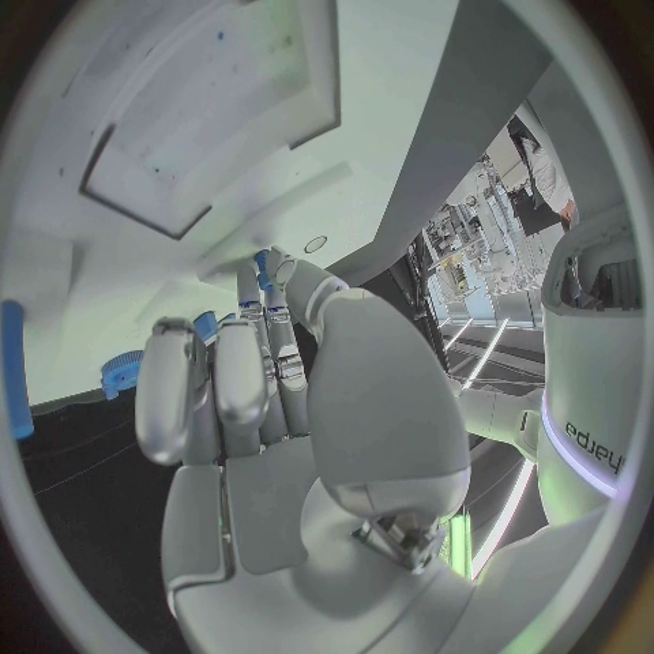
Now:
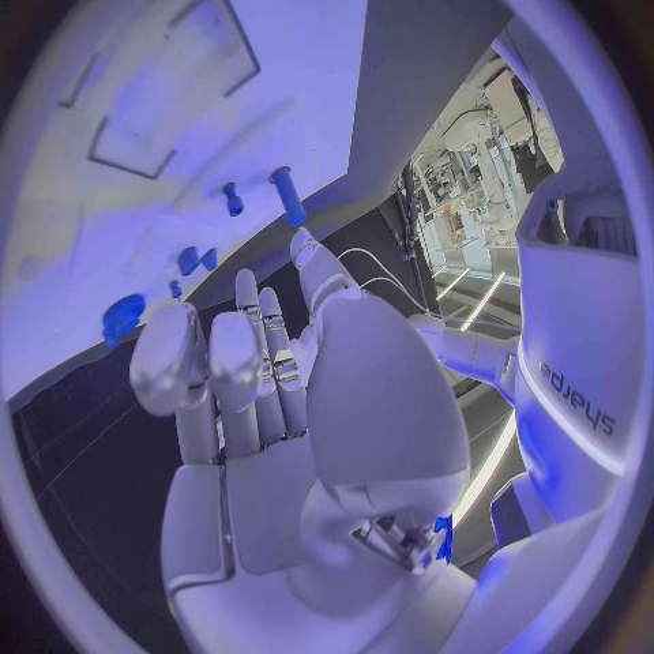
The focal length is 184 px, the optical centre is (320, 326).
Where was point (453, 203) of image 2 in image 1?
[454, 256]
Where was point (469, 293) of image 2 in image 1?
[474, 343]
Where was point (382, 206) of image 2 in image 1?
[393, 267]
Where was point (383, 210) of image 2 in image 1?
[395, 271]
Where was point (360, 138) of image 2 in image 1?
[394, 207]
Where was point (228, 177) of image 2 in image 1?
[263, 243]
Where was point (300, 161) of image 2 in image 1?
[335, 231]
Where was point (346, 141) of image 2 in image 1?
[382, 210]
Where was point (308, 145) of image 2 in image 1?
[348, 214]
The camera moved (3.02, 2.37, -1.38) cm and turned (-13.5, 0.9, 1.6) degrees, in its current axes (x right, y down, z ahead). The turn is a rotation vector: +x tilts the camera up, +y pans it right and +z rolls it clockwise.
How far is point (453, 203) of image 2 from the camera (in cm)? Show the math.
Match in image 1: (454, 256)
Lens distortion: too large to triangulate
Depth by eye ≈ 237.0 cm
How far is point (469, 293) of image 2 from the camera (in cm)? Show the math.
Match in image 1: (474, 343)
Lens distortion: too large to triangulate
Depth by eye ≈ 343.3 cm
